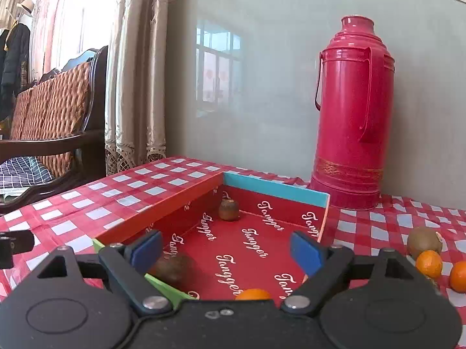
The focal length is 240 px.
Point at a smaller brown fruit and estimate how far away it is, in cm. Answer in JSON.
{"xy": [227, 210], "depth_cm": 33.0}
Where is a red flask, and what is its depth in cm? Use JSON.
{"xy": [353, 112], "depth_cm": 34.5}
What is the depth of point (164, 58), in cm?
62.5
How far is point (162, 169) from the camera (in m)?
0.548
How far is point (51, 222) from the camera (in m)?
0.279
